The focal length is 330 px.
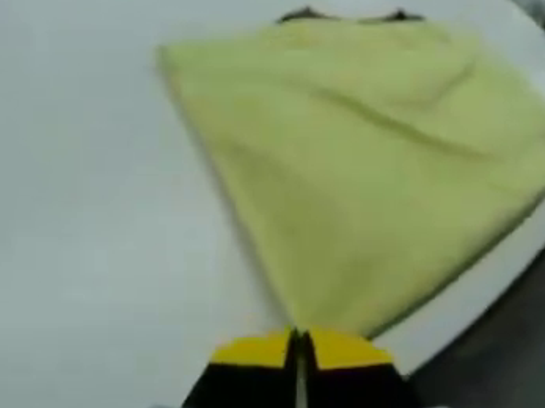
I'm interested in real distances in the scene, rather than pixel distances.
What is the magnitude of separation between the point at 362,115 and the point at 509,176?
0.12m

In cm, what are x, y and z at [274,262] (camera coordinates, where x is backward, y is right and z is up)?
(-13.8, 0.1, -2.5)

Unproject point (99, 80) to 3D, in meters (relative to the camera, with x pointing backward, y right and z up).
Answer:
(-0.181, -0.111, 0.076)

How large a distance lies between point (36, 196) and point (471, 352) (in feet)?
0.76

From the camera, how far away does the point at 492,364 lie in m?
0.13

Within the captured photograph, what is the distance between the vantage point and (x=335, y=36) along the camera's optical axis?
0.23 meters

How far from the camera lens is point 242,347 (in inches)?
3.86

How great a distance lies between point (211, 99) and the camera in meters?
0.18

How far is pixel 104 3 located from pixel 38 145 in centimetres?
16.9

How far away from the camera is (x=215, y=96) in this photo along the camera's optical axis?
0.18 m

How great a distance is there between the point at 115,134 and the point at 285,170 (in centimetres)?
9.3

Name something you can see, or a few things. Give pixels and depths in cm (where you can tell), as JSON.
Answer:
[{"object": "yellow garment", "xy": [363, 153], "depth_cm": 17.1}, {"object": "dark strip", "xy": [305, 14], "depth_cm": 25.8}, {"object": "white table", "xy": [2, 184]}]

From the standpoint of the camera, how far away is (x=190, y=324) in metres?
0.12

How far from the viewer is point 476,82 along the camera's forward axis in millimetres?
253

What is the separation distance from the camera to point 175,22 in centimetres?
22.7

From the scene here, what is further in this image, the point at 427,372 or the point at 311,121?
the point at 311,121

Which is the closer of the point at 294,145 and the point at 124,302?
the point at 124,302

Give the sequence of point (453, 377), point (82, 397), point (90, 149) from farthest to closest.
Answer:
point (90, 149), point (453, 377), point (82, 397)
